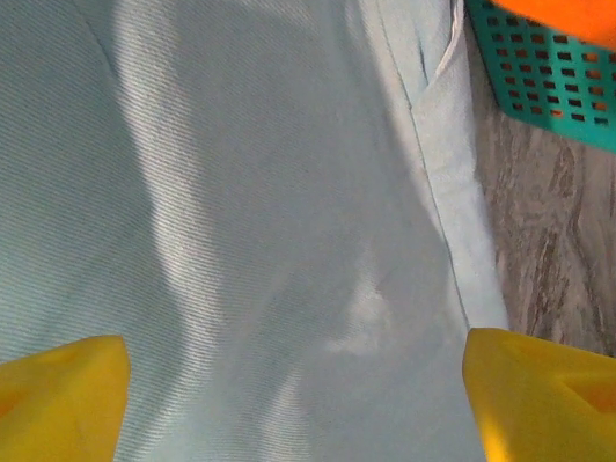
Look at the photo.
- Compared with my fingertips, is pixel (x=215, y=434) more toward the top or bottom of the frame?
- bottom
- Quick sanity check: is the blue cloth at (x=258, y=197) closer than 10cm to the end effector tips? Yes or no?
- yes
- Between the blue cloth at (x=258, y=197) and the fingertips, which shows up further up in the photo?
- the blue cloth at (x=258, y=197)
